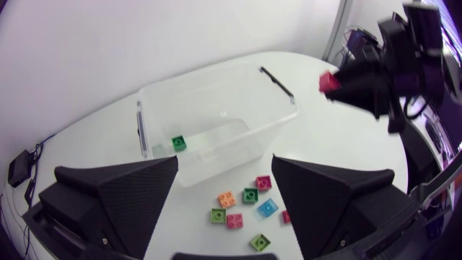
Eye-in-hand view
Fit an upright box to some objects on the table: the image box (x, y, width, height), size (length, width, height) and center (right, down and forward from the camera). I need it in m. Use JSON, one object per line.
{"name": "lime green toy brick", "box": [250, 234, 21, 18], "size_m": [0.035, 0.031, 0.021], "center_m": [0.063, 0.238, 0.283]}
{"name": "lime green toy brick", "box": [211, 209, 15, 14], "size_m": [0.029, 0.027, 0.022], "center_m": [-0.025, 0.186, 0.314]}
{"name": "blue toy brick", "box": [257, 199, 22, 18], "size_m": [0.037, 0.032, 0.022], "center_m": [0.081, 0.177, 0.329]}
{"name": "lime green toy brick", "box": [243, 188, 15, 15], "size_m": [0.029, 0.028, 0.021], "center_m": [0.045, 0.148, 0.348]}
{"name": "lime green toy brick", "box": [172, 136, 15, 16], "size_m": [0.034, 0.032, 0.027], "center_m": [-0.131, 0.042, 0.407]}

